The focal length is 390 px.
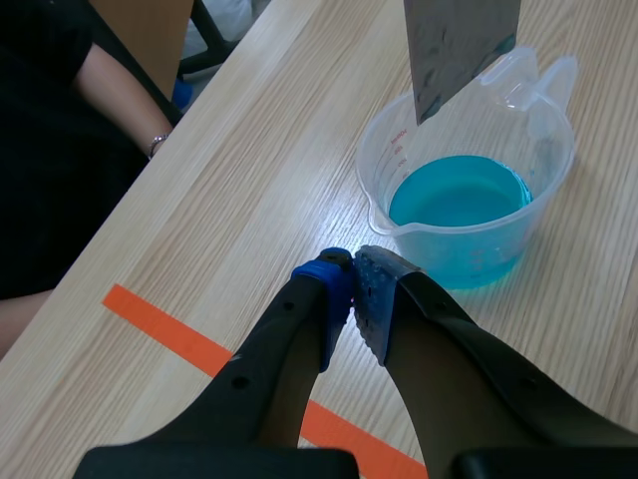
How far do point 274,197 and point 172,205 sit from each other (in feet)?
0.332

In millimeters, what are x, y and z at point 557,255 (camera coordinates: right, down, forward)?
(137, 5, 226)

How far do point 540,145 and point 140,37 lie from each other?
1.154 metres

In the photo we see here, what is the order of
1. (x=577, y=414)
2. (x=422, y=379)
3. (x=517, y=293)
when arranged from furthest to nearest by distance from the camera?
(x=517, y=293)
(x=422, y=379)
(x=577, y=414)

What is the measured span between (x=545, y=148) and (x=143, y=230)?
31.3 cm

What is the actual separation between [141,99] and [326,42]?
1.135ft

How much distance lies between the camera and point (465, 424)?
0.252 feet

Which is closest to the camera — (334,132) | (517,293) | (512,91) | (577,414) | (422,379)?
(577,414)

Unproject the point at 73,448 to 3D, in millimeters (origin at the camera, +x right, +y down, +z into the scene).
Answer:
(-172, 139, 269)

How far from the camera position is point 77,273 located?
0.349m

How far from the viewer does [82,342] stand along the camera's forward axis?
31.0 centimetres

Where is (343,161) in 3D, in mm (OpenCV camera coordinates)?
(17, -69, 311)

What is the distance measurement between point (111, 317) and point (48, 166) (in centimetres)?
27.7

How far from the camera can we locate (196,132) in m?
0.387

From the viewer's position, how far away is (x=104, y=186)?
0.520m

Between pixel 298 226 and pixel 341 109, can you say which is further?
pixel 341 109

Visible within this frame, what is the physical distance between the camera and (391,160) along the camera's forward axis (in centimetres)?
22.2

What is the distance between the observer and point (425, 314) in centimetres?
8.8

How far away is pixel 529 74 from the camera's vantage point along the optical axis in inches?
7.57

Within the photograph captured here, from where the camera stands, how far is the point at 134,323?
30.2cm

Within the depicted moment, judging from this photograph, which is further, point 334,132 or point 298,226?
point 334,132

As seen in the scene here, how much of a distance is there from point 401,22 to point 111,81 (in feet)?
1.459

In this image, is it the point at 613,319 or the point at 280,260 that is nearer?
the point at 613,319
